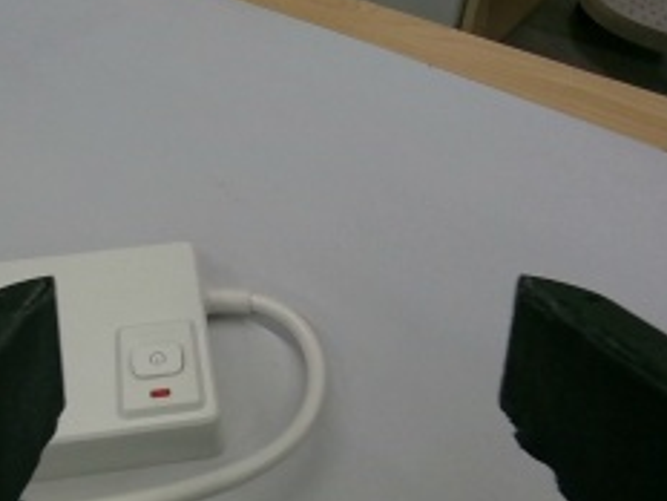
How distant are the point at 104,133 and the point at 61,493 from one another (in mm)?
211

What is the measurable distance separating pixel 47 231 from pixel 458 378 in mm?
197

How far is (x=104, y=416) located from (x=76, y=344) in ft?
0.107

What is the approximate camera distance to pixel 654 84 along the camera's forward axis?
5.443ft

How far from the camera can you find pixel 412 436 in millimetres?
233

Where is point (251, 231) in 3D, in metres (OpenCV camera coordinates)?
(-0.040, -0.009, 0.298)

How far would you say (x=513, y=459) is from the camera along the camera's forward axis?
23.2cm

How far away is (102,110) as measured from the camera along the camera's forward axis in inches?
14.07

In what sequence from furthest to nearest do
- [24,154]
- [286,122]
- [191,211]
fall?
[286,122] → [24,154] → [191,211]

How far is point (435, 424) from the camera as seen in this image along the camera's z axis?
238 mm

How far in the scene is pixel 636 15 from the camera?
1720 mm

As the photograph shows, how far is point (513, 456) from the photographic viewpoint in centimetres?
23.2

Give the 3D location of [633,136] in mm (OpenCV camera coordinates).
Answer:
(179, -68, 415)

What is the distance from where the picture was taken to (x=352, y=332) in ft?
0.863

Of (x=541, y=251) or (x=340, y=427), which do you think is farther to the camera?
(x=541, y=251)

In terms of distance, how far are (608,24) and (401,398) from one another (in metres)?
1.762

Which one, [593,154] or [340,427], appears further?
[593,154]

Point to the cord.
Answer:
(311, 381)
